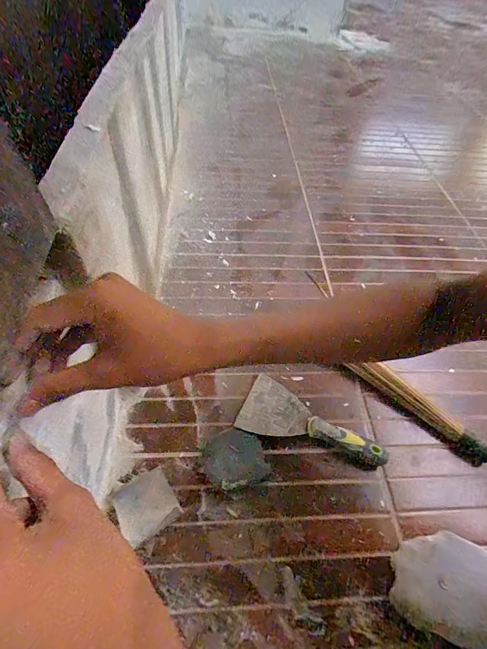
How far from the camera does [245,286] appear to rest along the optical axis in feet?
2.01

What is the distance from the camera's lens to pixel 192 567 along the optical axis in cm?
35.6

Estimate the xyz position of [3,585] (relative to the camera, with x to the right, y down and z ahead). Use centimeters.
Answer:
(-10.6, 11.5, 14.3)

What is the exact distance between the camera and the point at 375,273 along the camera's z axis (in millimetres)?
660

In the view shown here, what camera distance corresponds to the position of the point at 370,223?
0.76 metres

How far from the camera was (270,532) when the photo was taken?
1.251 feet

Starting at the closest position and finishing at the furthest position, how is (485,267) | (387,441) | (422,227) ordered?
(387,441), (485,267), (422,227)

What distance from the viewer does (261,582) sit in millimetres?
354

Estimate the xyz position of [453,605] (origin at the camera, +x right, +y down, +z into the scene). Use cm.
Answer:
(21.8, 29.1, 33.7)

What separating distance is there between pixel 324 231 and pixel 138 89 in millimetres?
437

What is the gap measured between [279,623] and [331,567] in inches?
3.06

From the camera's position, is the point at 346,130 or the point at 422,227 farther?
the point at 346,130

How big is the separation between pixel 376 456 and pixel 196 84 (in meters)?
1.43

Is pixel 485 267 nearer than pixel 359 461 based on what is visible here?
No

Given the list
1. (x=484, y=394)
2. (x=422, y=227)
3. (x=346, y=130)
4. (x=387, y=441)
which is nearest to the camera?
(x=387, y=441)

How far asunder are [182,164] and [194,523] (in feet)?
2.60

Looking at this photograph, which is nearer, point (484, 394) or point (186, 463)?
point (186, 463)

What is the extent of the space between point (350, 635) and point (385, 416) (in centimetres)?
25.8

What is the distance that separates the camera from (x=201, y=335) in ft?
1.80

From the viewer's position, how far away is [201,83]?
4.085 ft

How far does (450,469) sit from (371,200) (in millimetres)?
635

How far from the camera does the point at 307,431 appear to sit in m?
0.44

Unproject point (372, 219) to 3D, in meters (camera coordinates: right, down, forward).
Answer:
(0.305, -0.246, 0.765)
